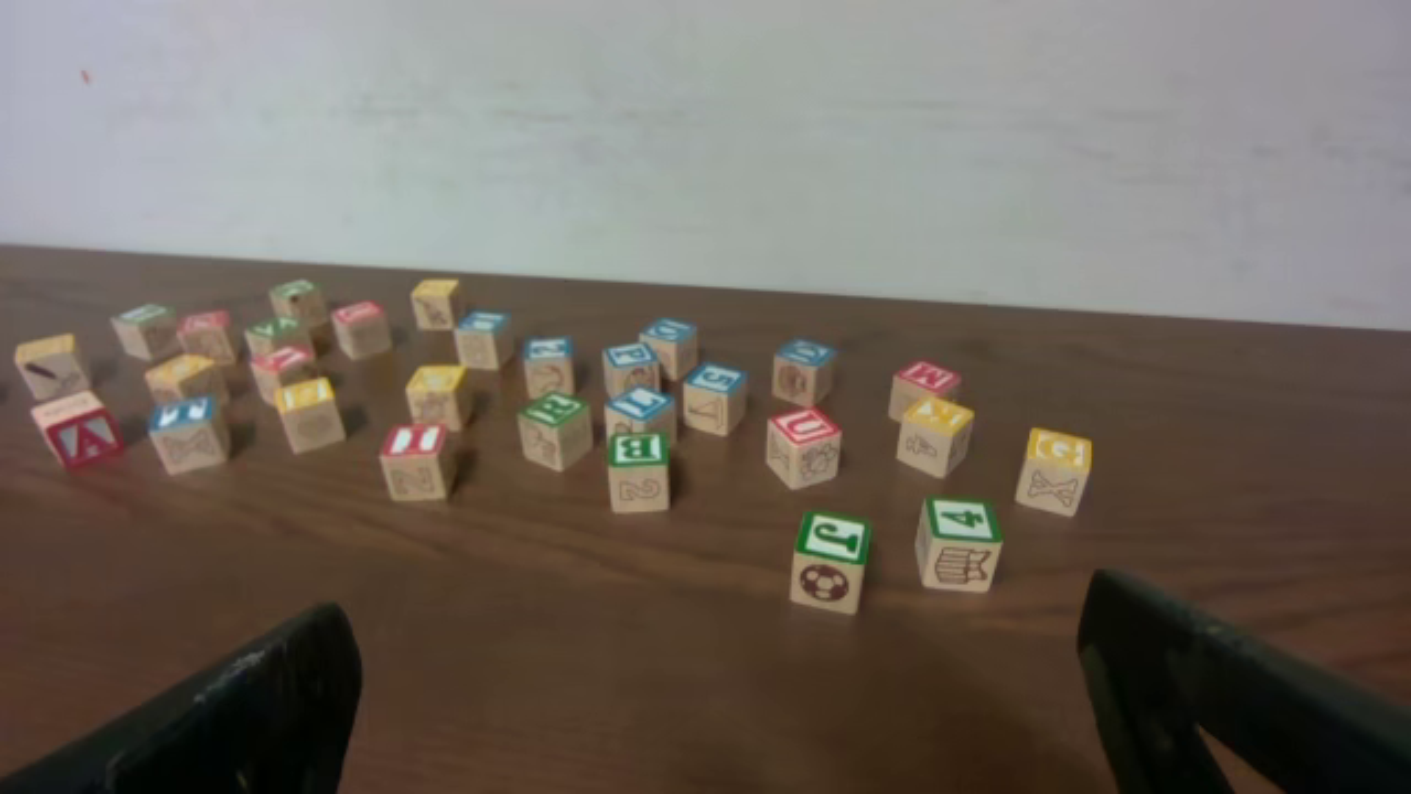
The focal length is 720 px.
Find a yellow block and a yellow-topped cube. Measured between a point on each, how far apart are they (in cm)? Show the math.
Yellow block: at (1054, 448), depth ≈ 36.9 cm
Yellow-topped cube: at (938, 422), depth ≈ 39.0 cm
Gap in the image plane ≈ 5.5 cm
Depth gap = 39.0 - 36.9 = 2.1 cm
Straight-line distance = √(gap in the image plane² + depth gap²) = √(5.5² + 2.1²) = 5.9 cm
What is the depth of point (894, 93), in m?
0.53
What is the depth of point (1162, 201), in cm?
53.4
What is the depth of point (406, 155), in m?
0.62
